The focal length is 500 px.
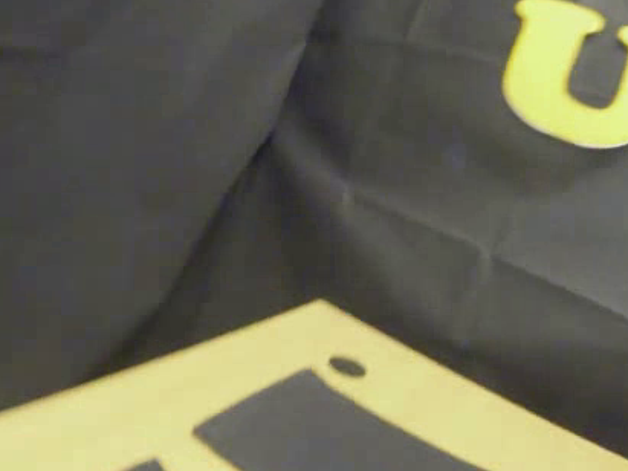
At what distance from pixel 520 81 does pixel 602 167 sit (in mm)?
275

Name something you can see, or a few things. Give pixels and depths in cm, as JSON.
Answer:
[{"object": "yellow-tan table", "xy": [19, 462], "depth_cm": 35.1}]

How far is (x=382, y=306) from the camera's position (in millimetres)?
1048

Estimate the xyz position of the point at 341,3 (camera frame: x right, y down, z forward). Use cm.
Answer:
(6.3, -73.6, 122.5)

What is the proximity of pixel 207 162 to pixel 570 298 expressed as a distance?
0.901 meters

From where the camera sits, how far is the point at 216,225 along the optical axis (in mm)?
1362

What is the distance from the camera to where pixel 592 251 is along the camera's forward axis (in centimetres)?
79.9

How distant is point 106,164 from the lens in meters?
0.971

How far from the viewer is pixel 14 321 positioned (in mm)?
911

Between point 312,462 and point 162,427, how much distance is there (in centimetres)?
16.9

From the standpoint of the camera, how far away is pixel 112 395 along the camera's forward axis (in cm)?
50.2

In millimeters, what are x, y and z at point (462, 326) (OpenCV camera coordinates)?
(297, 204, 930)

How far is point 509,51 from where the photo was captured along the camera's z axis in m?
0.945

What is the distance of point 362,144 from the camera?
113.7 cm

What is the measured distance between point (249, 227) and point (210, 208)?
127mm

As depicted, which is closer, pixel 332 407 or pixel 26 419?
pixel 26 419

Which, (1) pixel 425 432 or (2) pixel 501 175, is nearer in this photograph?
(1) pixel 425 432

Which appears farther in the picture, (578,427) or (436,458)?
(578,427)
